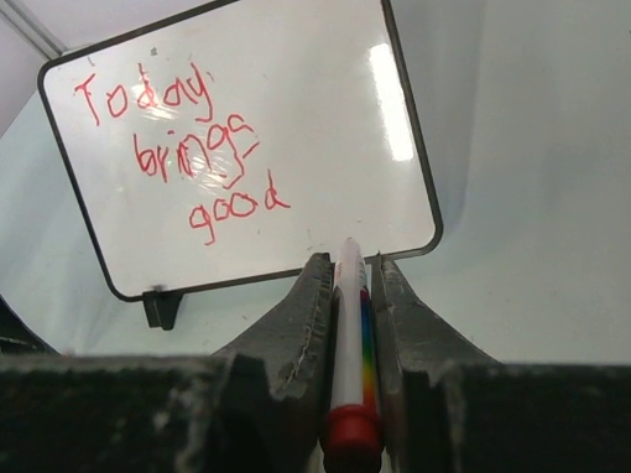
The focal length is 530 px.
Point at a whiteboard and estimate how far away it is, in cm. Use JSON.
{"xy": [234, 120], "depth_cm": 39.5}
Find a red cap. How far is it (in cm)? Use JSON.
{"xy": [350, 442], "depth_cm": 7.3}
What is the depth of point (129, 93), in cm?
41.1
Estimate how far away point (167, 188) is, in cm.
42.4
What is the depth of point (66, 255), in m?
0.565
